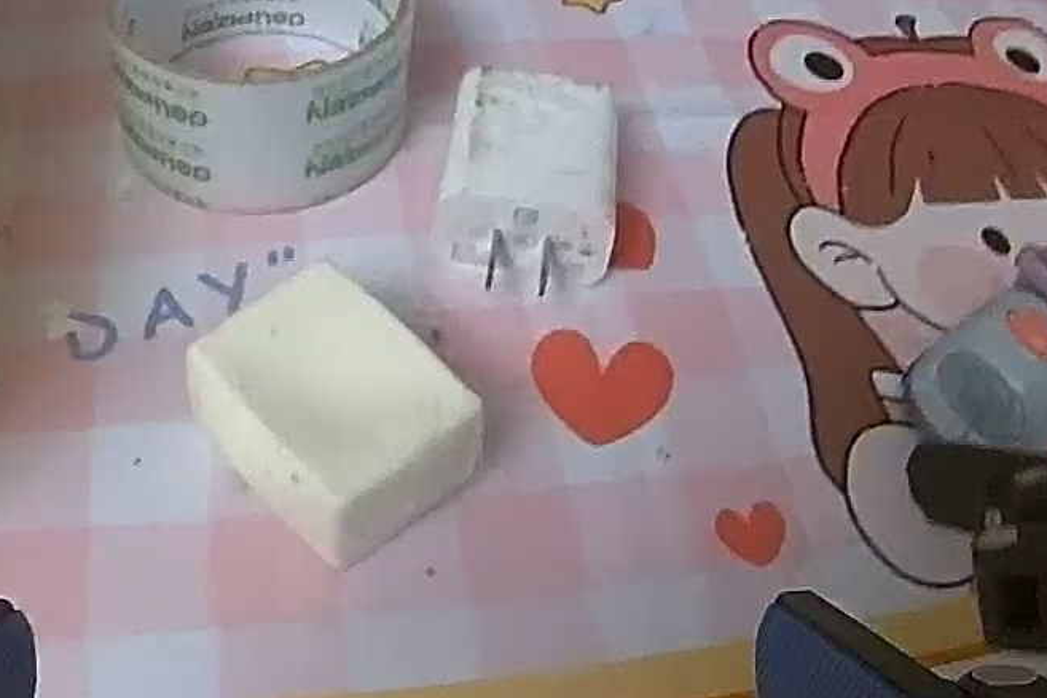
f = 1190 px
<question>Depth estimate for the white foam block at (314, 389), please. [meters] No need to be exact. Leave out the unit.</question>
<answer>0.24</answer>
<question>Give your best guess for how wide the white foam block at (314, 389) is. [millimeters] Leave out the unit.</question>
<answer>57</answer>
